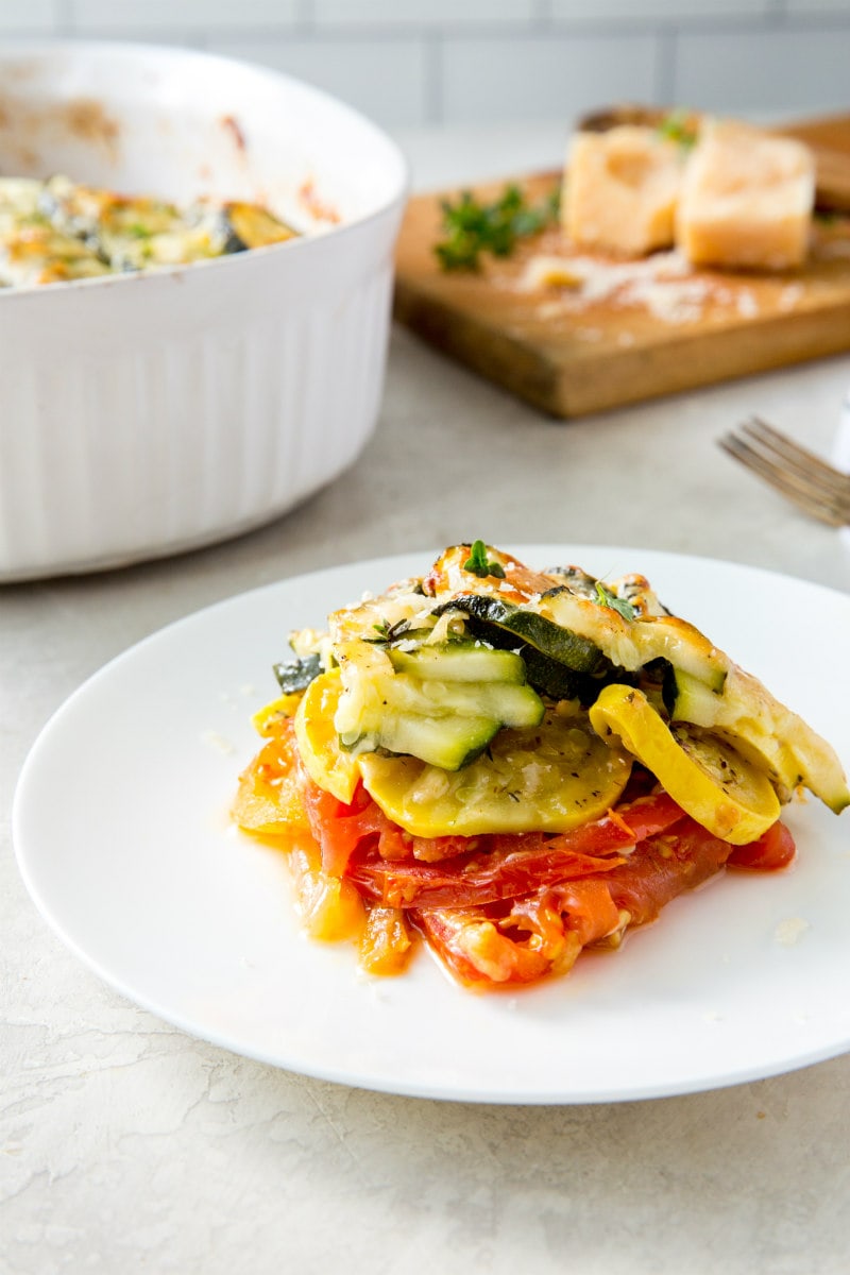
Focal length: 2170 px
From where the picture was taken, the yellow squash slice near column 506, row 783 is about 40.8 cm away.
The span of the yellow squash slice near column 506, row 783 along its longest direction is 4.9 cm.
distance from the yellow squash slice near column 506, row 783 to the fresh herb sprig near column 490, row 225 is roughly 34.0 cm
